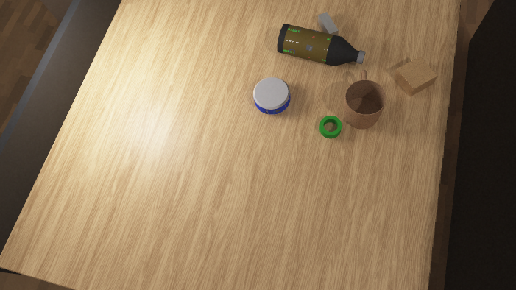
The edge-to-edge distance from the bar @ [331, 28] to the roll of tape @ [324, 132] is 8.6 inches.
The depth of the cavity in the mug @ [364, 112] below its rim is 2.9 inches.
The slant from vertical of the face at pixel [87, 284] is 90 degrees.
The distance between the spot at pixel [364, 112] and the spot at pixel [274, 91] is 8.2 inches.
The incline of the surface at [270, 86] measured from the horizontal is 0 degrees.
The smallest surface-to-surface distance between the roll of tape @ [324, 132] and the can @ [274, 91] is 3.4 inches.
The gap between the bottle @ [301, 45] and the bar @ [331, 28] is 0.7 inches.
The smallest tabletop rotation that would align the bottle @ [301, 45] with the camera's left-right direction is 21 degrees.
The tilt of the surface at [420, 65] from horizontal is 0 degrees.
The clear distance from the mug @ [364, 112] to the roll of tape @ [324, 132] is 0.6 inches.
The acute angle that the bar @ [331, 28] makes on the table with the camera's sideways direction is 68 degrees.
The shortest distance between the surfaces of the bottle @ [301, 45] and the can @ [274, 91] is 2.8 inches.
